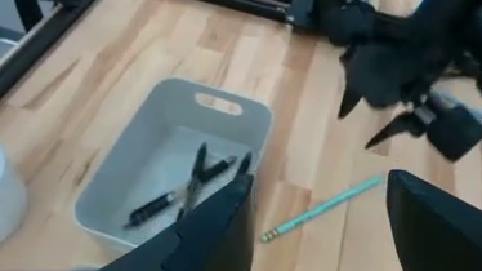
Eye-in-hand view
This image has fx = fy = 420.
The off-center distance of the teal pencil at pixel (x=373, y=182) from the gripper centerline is 10 cm right.
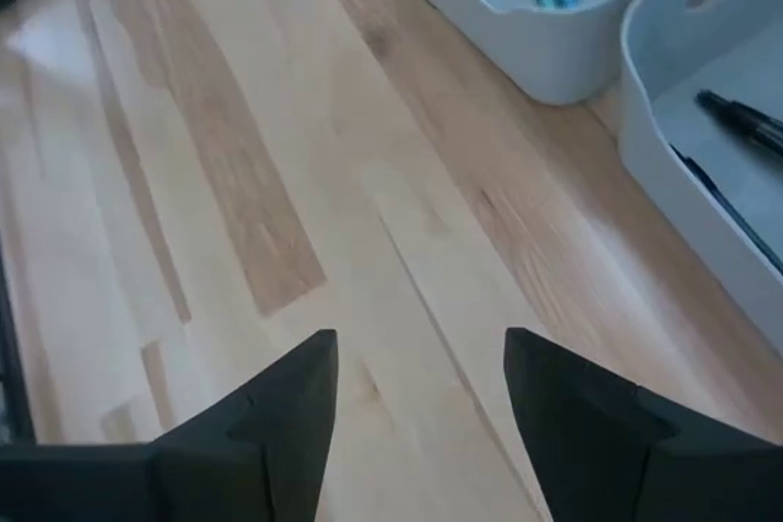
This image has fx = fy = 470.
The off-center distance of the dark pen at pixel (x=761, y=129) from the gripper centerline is 15 cm right.
